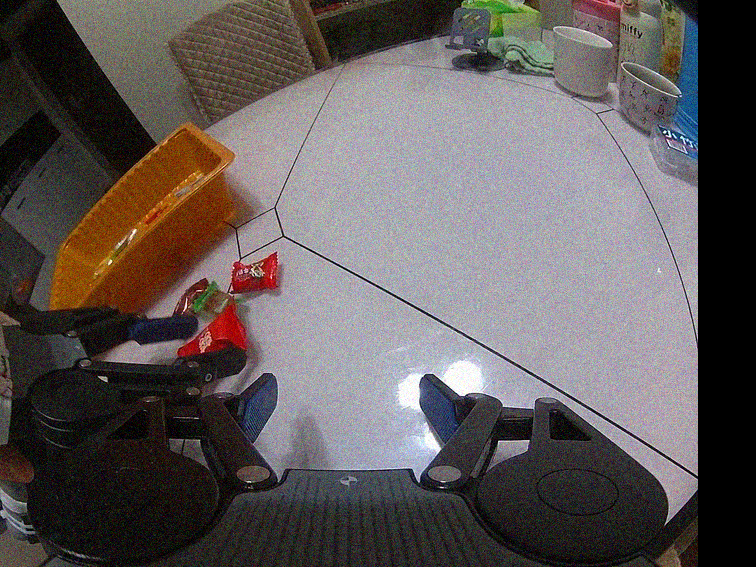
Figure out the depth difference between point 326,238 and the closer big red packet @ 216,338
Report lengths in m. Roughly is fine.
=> around 0.06 metres
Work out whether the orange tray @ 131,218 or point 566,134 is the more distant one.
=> the orange tray @ 131,218
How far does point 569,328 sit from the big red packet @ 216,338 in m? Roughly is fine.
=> around 0.23 metres
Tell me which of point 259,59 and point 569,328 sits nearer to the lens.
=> point 569,328
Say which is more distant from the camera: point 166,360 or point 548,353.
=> point 166,360
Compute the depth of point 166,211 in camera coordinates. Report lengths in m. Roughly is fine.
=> around 0.25 metres
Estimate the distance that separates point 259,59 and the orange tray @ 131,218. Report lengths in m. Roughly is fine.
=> around 0.83 metres
